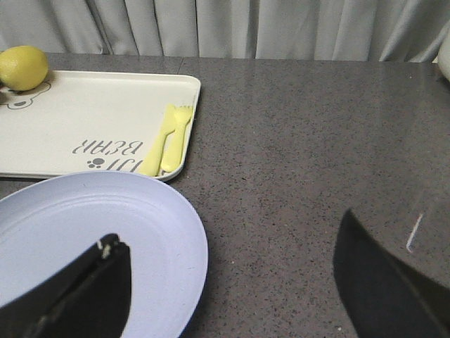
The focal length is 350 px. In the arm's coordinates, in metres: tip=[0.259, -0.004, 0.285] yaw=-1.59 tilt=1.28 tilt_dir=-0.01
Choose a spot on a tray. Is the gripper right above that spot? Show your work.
Tray: pixel (83, 121)
Where the gripper would land: below the picture
Gap right in the picture ≈ -0.207 m
Gap up in the picture ≈ 0.354 m
Picture right, in the arm's axes = (cos(yaw), sin(yaw)) = (cos(-1.59), sin(-1.59)) = (-0.019, -1.000)
Picture up, in the arm's axes = (-sin(yaw), cos(yaw)) = (1.000, -0.019)
Move = gap right · picture right + gap up · picture up = -0.207 · (-0.019, -1.000) + 0.354 · (1.000, -0.019) = (0.358, 0.200) m
Goal = tip + move = (0.259, -0.004) + (0.358, 0.200) = (0.617, 0.196) m
Length of the move = √(0.358² + 0.200²) = 0.410 m
Lined up (within 0.02 m)? 0.410 ≥ 0.02, so no
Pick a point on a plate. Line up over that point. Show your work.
Plate: pixel (52, 220)
Where the gripper would land: below the picture
Gap right in the picture ≈ -0.178 m
Gap up in the picture ≈ 0.169 m
Picture right, in the arm's axes = (cos(yaw), sin(yaw)) = (cos(-1.59), sin(-1.59)) = (-0.019, -1.000)
Picture up, in the arm's axes = (-sin(yaw), cos(yaw)) = (1.000, -0.019)
Move = gap right · picture right + gap up · picture up = -0.178 · (-0.019, -1.000) + 0.169 · (1.000, -0.019) = (0.172, 0.175) m
Goal = tip + move = (0.259, -0.004) + (0.172, 0.175) = (0.431, 0.171) m
Length of the move = √(0.172² + 0.175²) = 0.245 m
Lined up before the move (within 0.02 m)? 0.245 ≥ 0.02, so no
